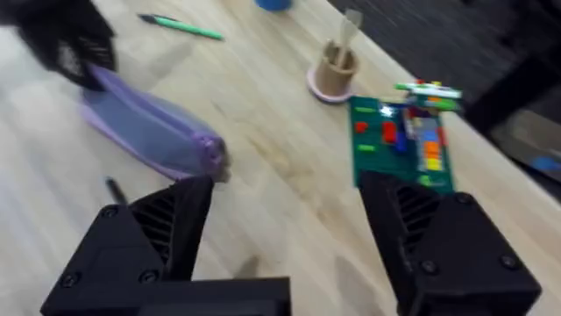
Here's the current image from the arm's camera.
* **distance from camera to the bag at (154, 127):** 382 millimeters
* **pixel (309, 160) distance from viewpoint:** 486 millimeters
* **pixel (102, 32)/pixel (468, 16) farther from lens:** pixel (468, 16)
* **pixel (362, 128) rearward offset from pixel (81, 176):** 72 millimeters
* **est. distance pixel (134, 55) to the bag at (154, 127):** 210 millimeters
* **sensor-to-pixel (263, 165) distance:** 473 millimeters
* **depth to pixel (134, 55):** 522 millimeters
